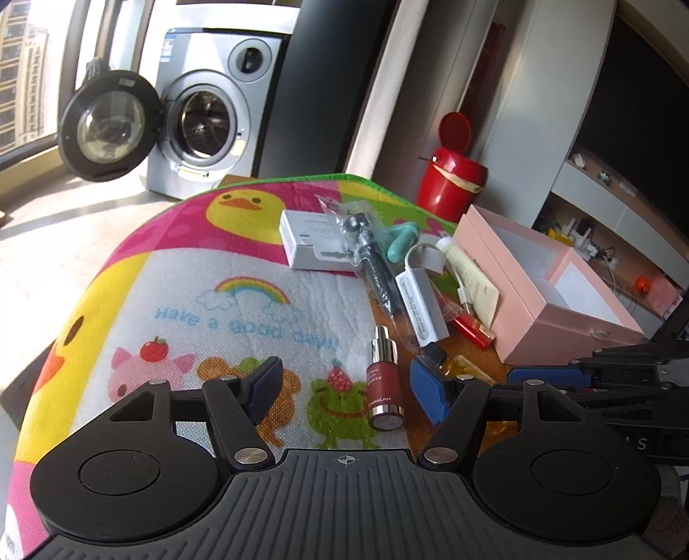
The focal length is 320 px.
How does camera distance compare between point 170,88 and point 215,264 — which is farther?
point 170,88

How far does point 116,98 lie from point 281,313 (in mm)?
1397

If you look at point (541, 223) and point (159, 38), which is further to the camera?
point (541, 223)

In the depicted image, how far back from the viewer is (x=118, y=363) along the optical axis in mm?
151

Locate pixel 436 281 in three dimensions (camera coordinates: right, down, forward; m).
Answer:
(0.090, -0.003, 0.312)

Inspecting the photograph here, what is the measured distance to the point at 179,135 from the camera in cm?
123.7

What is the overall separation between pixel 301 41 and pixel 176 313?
3.856ft

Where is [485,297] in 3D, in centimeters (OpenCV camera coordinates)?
(12.9, 1.2, 27.8)

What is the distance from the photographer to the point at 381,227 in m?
0.276

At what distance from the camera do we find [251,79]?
1023 millimetres

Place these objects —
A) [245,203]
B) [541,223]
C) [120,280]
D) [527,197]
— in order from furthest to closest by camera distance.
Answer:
[541,223], [527,197], [245,203], [120,280]

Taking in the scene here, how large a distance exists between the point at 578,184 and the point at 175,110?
2077 millimetres

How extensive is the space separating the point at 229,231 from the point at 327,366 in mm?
165

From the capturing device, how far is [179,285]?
0.702 feet

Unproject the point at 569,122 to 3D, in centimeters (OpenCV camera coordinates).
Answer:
(116.5, -84.3, 121.7)

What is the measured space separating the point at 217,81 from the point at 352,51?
1.794ft

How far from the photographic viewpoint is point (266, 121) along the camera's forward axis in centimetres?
112.9

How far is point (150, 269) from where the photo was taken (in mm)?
223

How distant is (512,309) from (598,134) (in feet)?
6.077

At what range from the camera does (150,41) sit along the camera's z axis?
3.183ft

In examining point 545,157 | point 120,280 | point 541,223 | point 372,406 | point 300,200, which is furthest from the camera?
point 541,223

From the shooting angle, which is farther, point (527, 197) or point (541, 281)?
point (527, 197)

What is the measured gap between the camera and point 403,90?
1.178 m
